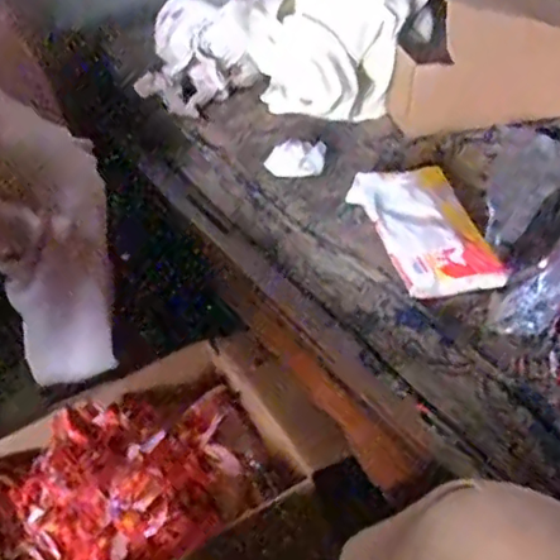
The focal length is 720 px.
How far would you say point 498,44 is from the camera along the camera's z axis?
31.35 inches

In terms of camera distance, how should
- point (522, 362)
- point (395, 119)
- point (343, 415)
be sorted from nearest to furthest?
1. point (522, 362)
2. point (343, 415)
3. point (395, 119)

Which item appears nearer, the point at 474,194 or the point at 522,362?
the point at 522,362

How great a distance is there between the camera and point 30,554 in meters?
0.78

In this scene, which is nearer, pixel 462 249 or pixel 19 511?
pixel 462 249

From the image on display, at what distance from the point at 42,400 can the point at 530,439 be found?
0.57m

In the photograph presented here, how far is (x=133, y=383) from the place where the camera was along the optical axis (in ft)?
2.96

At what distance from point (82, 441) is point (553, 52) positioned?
0.70m

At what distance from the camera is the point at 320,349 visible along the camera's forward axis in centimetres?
76.9

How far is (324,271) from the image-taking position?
748 millimetres

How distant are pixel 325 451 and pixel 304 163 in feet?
1.04

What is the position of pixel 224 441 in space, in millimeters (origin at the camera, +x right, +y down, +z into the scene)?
(-65, 190, 856)

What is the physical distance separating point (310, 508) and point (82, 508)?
0.25m

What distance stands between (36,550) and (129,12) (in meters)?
0.65

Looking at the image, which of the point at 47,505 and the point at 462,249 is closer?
the point at 462,249

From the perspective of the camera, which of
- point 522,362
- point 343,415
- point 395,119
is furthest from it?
point 395,119

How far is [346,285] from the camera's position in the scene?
2.385ft

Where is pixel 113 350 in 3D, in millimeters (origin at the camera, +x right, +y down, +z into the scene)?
(-207, 87, 896)

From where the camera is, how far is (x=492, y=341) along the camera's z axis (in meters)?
0.66

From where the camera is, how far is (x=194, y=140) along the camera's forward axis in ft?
2.93

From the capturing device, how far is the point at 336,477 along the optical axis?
0.78 meters

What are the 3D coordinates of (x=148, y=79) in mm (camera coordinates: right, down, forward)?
(-170, -259, 920)

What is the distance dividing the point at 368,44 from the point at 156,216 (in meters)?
0.33
